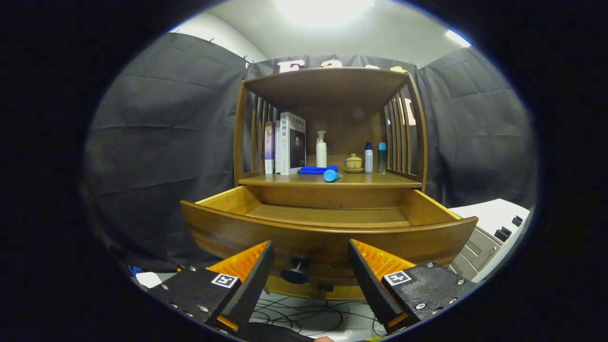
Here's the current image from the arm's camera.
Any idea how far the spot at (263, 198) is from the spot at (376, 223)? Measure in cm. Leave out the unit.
40.1
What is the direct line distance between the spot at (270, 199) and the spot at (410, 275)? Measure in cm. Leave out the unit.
53.8
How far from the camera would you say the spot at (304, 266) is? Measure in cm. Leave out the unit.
18.5
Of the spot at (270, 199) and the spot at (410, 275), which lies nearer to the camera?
spot at (410, 275)
